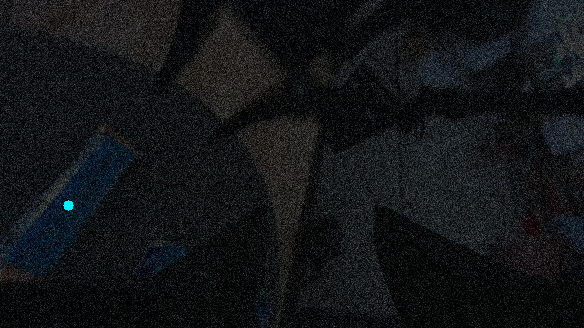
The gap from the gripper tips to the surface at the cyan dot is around 198 millimetres.
